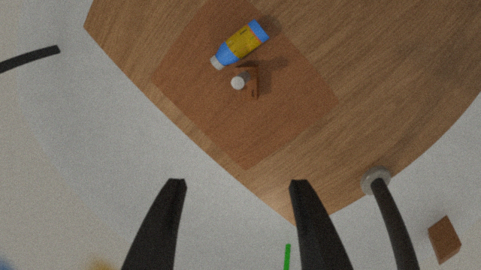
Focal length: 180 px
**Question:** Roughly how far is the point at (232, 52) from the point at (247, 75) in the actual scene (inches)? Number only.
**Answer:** 2

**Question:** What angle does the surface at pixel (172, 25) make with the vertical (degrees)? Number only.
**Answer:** 90

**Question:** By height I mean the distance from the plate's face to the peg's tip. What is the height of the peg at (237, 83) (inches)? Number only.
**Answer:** 2

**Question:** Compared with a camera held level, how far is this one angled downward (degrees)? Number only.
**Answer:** 60

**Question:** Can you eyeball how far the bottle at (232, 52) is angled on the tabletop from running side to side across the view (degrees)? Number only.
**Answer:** 38

